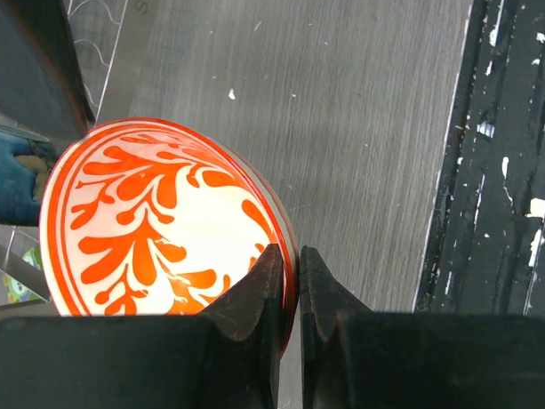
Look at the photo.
- Say which is more distant from the camera: the spot at [395, 74] or the spot at [268, 160].
- The spot at [268, 160].
- How much larger is the depth of the spot at [179, 54] than that of the spot at [454, 244]? No need to be exact.
- Approx. 120 mm.
- Estimate the distance that separates the spot at [454, 244] and the spot at [102, 107]. No need to be exact.
- Approx. 294 mm.
- ok so the spot at [102, 107] and the spot at [326, 276], which one is further away from the camera in this shot
- The spot at [102, 107].
- what depth is the spot at [409, 168] at
No need to be exact.
- Approx. 281 mm.
- Tell me the distance between the spot at [409, 168] and the spot at [179, 54]. No need to be exact.
- Approx. 251 mm.
- Find the distance between the spot at [326, 276] and the spot at [268, 160]. No need to be exact.
- Approx. 240 mm.
